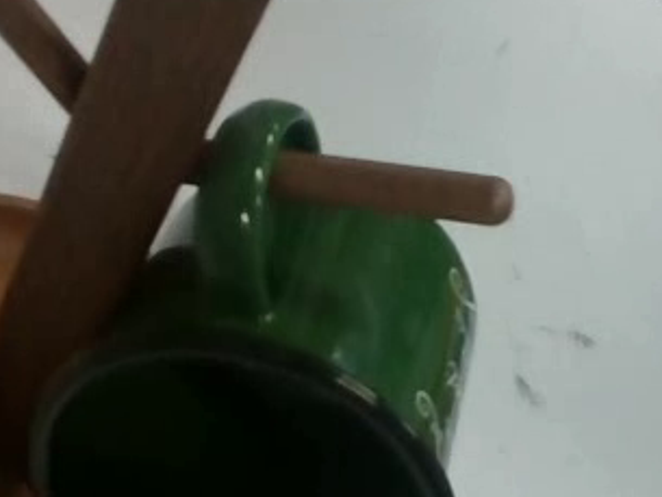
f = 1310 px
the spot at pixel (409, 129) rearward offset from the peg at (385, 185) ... 274 mm
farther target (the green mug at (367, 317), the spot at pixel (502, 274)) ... the spot at pixel (502, 274)
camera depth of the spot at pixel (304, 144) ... 289 mm
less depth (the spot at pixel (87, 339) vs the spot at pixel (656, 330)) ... the spot at pixel (87, 339)
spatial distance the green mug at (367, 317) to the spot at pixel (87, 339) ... 71 mm
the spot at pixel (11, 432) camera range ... 340 mm
